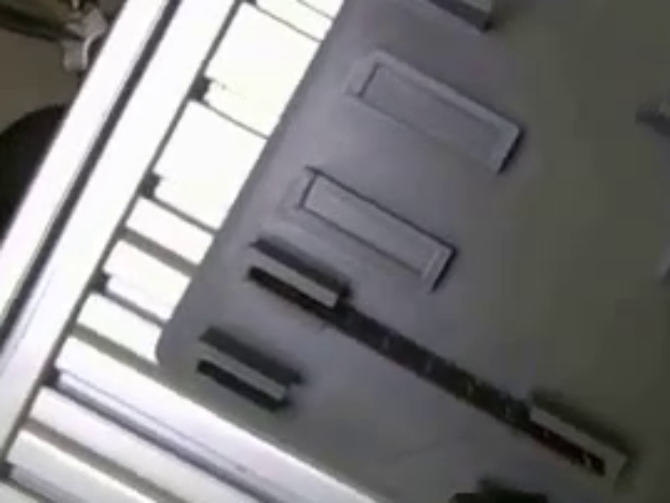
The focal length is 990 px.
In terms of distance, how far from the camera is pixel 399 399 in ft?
1.145

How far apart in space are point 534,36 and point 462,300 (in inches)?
3.73

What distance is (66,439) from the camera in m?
0.374

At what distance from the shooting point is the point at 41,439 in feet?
1.222

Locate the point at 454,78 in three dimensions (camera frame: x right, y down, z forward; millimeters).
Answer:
(41, -60, 336)

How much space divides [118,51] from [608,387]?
0.211 m

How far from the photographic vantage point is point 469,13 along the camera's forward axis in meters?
0.313

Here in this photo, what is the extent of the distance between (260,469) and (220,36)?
15.7 centimetres

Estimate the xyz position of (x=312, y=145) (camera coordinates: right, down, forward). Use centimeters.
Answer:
(-0.7, -3.7, 34.3)

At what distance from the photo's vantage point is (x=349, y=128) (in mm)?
341

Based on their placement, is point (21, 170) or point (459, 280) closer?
point (459, 280)

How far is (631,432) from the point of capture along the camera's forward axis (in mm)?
342

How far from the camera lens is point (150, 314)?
36.6 centimetres

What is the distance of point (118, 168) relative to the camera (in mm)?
361

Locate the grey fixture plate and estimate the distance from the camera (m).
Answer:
[591, 245], 0.337 m

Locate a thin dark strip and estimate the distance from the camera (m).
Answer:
(417, 362), 0.344 m

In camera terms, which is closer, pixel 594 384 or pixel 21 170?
pixel 594 384

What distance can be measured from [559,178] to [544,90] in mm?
31

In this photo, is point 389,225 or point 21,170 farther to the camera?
point 21,170
